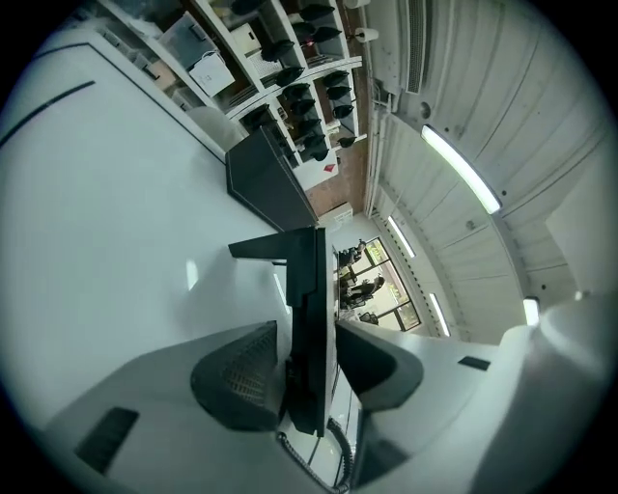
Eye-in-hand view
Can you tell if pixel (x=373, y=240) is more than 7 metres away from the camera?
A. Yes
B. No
B. No
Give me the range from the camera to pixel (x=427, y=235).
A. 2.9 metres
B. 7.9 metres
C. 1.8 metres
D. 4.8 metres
A. 2.9 metres
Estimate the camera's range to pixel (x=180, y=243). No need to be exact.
0.1 metres
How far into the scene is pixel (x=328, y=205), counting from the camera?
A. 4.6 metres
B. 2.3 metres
A. 4.6 metres
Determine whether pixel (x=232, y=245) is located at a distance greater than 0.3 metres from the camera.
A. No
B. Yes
A. No
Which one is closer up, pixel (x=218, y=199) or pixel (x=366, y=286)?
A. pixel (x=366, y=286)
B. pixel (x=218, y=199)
B. pixel (x=218, y=199)
